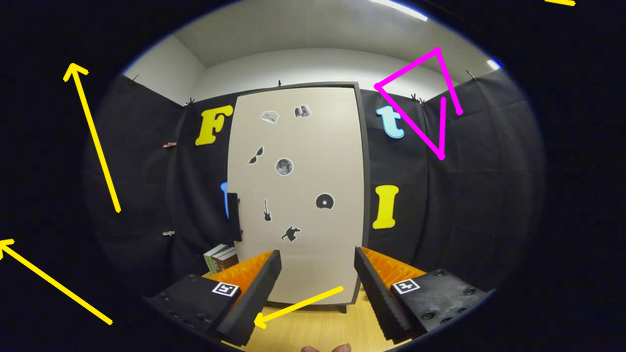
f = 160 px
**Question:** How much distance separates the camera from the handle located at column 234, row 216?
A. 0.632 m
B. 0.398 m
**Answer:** B.

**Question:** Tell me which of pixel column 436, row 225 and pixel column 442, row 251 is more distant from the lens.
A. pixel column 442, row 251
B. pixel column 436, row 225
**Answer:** B.

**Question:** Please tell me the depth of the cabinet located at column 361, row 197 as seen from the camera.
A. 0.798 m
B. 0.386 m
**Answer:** B.

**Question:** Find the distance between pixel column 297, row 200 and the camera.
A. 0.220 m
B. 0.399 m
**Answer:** B.

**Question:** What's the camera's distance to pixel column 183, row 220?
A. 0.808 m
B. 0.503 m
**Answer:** A.

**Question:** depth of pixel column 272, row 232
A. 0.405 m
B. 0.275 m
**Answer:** A.

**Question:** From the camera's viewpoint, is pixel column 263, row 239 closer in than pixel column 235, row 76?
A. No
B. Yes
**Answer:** B.

